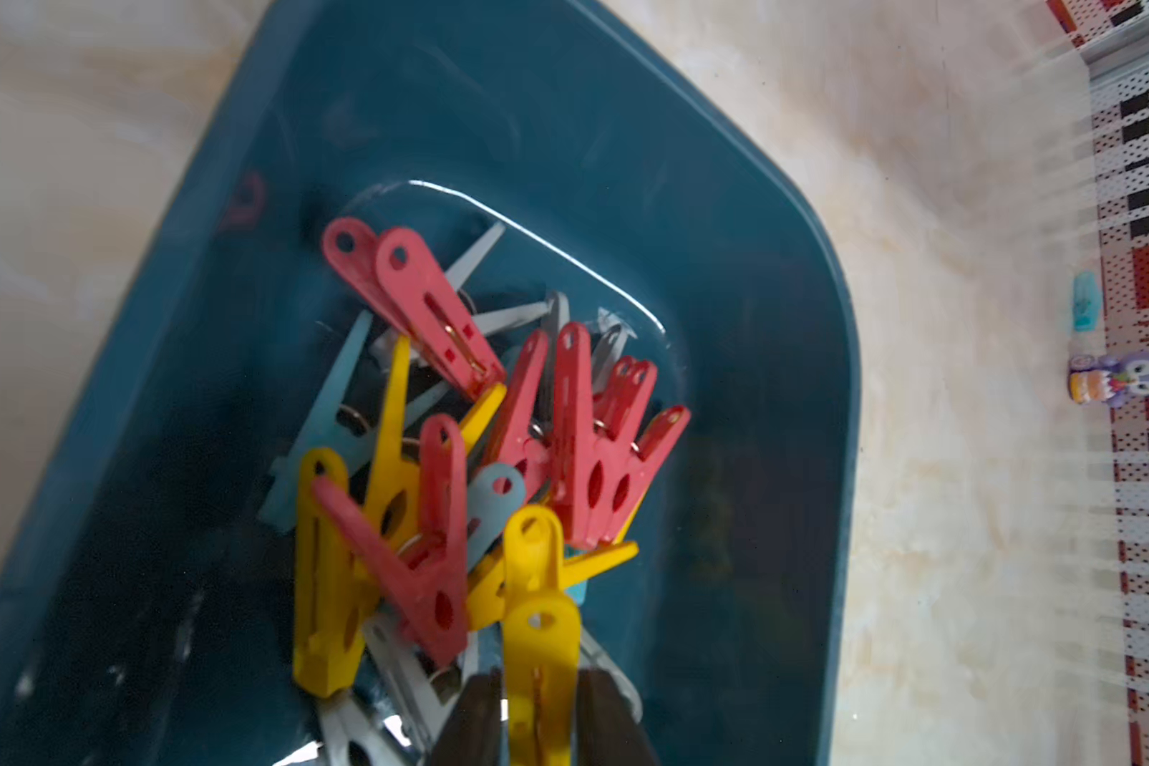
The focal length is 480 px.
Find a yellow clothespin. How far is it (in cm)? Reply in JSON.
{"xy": [540, 628], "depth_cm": 9.3}
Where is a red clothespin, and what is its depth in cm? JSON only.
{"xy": [602, 467], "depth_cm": 13.0}
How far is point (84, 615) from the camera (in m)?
0.068
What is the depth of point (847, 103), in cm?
27.6
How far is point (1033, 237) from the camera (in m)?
0.414
